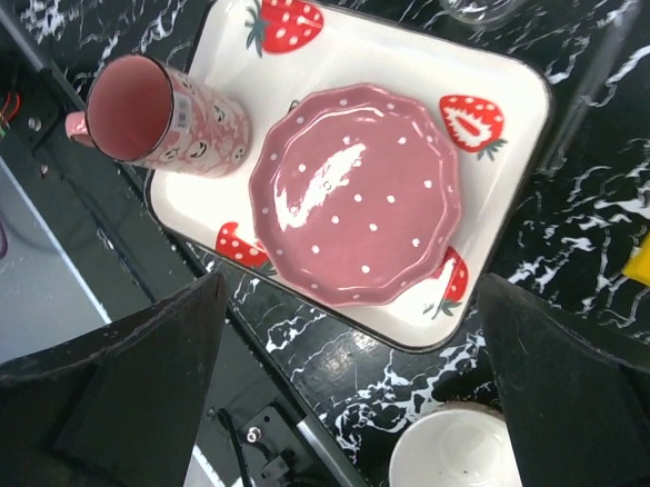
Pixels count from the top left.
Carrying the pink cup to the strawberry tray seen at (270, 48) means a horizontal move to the right in the frame.
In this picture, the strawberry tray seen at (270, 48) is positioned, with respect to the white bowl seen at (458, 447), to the left.
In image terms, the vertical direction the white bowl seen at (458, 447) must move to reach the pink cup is up.
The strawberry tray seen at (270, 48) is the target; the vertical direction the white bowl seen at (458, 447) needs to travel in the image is up.
